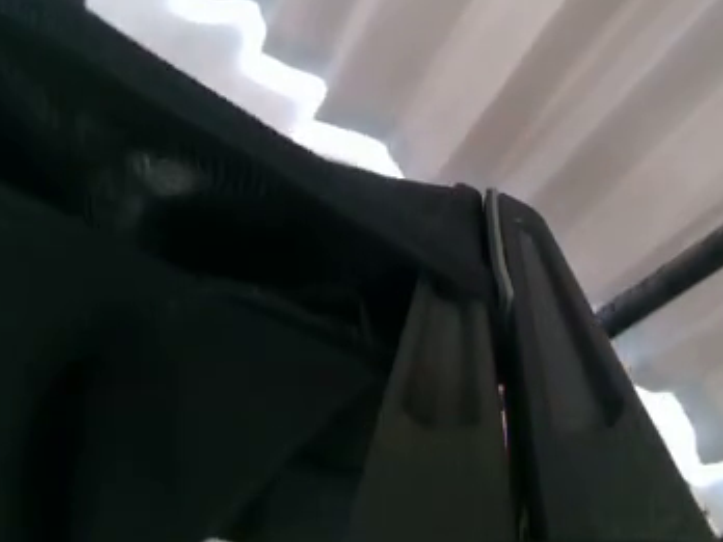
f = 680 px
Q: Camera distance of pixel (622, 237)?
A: 1.21 meters.
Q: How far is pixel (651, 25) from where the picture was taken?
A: 0.97 meters.
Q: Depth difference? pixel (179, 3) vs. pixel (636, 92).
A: 0.37 meters.
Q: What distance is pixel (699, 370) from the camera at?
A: 1.28 meters.
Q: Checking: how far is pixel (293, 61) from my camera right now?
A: 1.43 meters.
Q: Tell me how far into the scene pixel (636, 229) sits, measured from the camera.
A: 1.17 meters.
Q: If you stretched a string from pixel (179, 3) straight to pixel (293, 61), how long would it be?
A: 0.26 meters.
